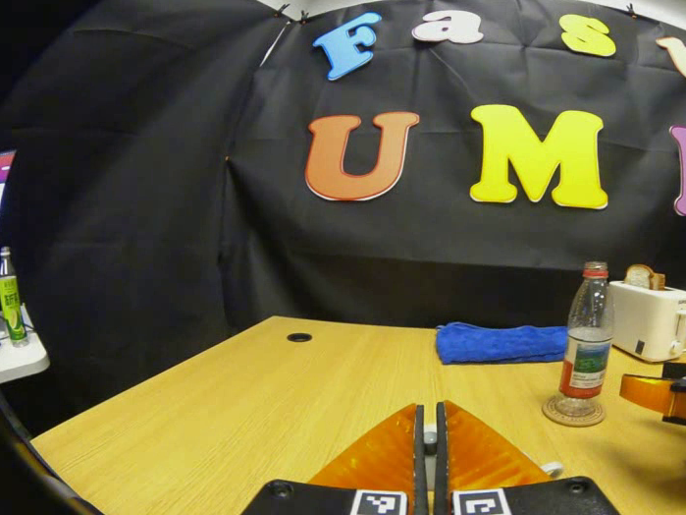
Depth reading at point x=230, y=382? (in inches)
16.5

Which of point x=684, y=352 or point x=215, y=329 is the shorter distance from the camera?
point x=684, y=352

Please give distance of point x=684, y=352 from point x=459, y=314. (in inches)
21.8

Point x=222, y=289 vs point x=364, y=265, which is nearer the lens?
point x=364, y=265

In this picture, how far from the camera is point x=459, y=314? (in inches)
26.7

